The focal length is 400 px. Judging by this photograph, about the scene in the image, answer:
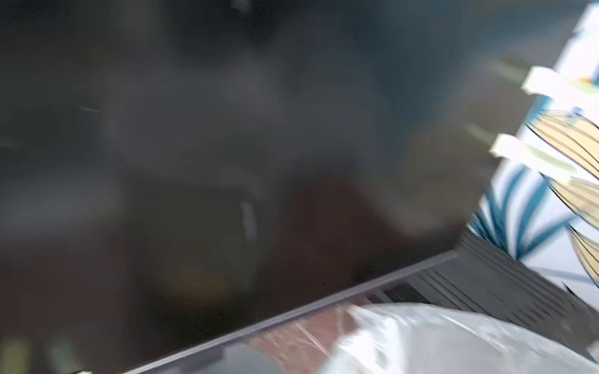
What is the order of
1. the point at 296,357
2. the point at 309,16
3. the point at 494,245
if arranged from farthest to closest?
the point at 494,245, the point at 296,357, the point at 309,16

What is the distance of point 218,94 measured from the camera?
0.774 feet

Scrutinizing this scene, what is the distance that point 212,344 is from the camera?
1.174 feet

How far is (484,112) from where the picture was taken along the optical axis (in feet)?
1.370

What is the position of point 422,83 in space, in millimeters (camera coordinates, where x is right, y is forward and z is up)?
(90, 344, 73)

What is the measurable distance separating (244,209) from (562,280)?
65.4cm

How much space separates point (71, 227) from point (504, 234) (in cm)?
77.5

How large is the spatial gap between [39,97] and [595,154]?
2.450ft

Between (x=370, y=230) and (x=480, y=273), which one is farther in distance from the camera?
(x=480, y=273)

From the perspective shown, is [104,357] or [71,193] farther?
[104,357]

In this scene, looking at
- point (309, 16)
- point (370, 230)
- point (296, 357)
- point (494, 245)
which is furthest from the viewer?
point (494, 245)

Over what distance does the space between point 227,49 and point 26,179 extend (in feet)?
0.419

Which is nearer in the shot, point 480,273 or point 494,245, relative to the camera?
point 480,273

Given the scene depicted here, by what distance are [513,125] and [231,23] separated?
347mm

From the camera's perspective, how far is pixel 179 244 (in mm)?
274

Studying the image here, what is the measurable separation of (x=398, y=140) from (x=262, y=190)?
131 mm

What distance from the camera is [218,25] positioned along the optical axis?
0.710ft

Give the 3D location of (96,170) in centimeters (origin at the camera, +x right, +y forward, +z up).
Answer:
(-11.6, 21.0, 0.9)

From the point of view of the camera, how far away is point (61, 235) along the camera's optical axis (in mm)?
215

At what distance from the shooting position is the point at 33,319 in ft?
0.753

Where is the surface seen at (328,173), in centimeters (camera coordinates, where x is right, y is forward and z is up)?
(1.9, 33.1, 0.9)

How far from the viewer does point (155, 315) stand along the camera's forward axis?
29.4cm

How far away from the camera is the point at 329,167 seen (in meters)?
0.329
